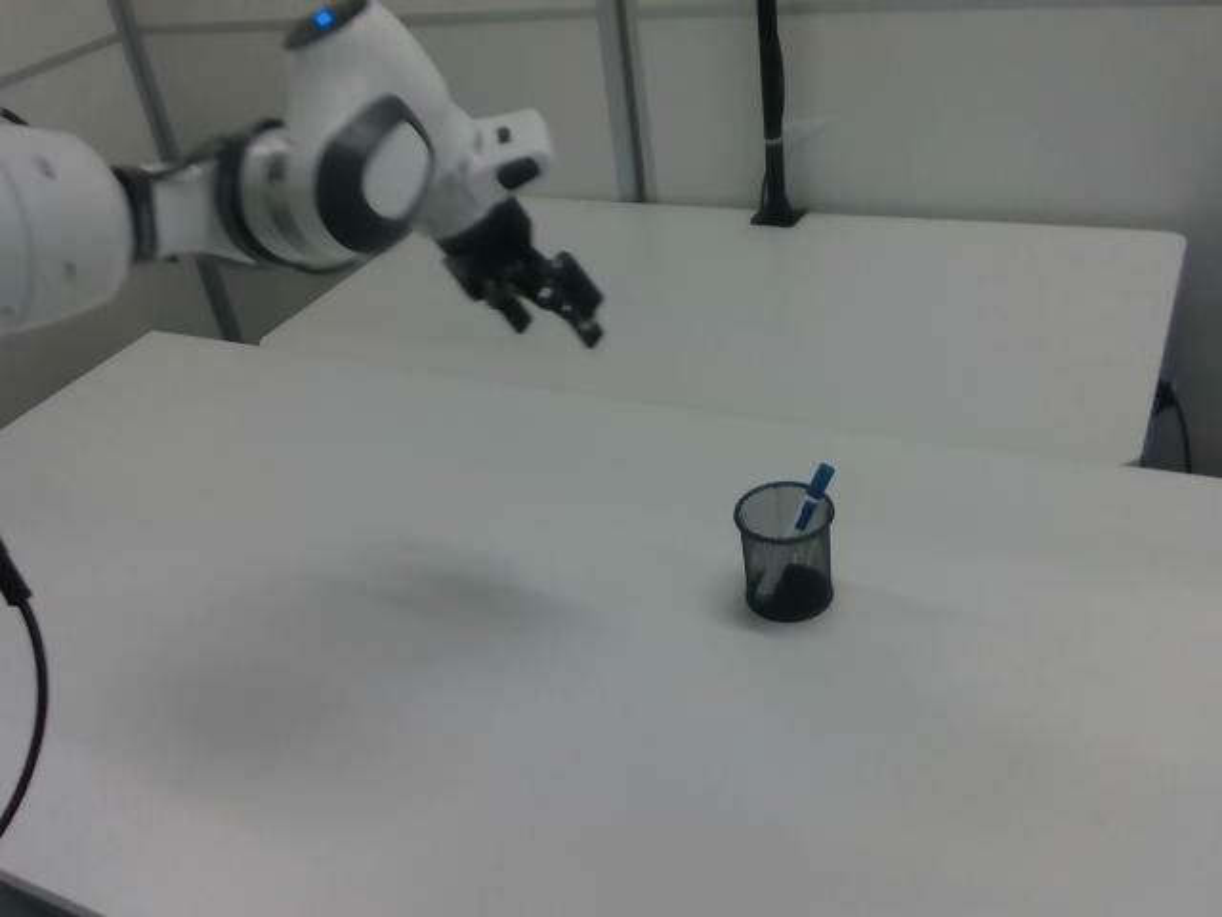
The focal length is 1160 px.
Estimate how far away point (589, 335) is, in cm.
100.0
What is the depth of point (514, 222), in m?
0.93
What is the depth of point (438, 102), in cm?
83.6
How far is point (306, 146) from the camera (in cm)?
76.8
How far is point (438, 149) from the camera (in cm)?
84.8
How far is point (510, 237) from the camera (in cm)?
92.6
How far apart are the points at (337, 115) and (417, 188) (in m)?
0.07
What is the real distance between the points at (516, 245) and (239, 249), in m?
0.22
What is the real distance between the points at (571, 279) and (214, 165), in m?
0.28
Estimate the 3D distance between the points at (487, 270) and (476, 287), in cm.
11.4
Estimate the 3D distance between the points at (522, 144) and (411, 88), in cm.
9.8
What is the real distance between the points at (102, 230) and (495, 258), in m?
0.36
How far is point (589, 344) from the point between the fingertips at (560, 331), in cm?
5.0
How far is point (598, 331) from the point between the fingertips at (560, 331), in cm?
5.5
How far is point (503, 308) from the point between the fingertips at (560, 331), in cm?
5.6
